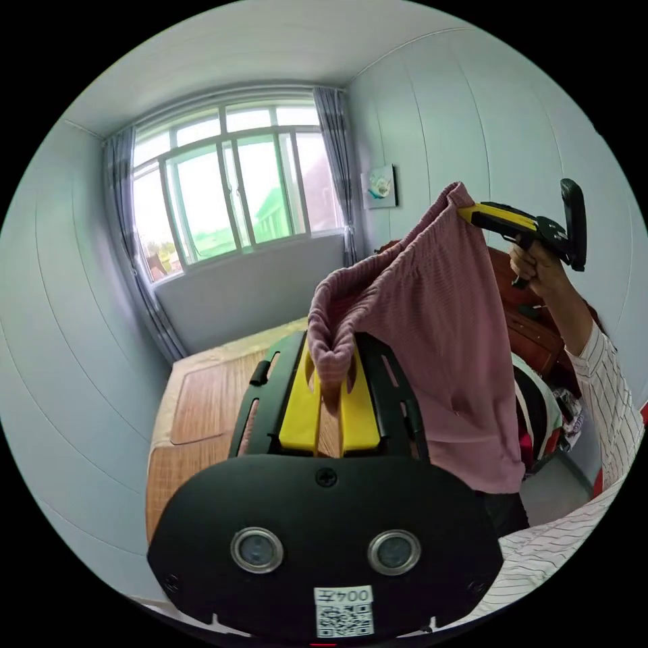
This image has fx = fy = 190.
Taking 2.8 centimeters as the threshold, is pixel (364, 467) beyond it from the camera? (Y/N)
Y.
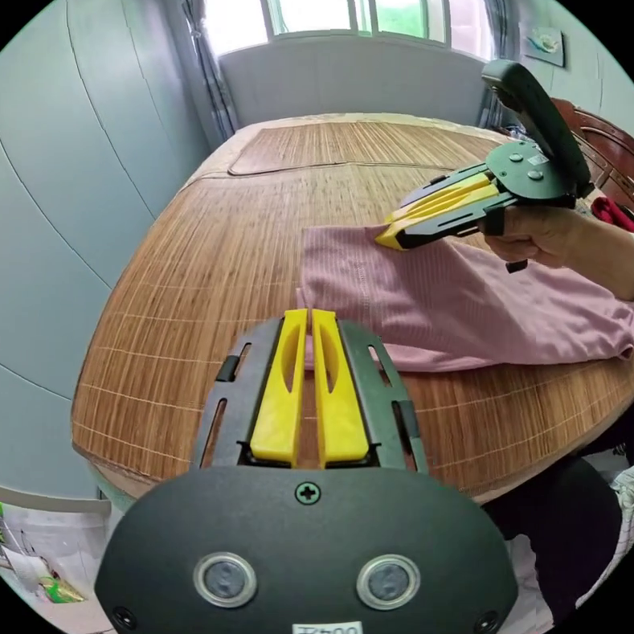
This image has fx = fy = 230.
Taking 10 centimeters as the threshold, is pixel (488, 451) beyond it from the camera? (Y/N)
Y.
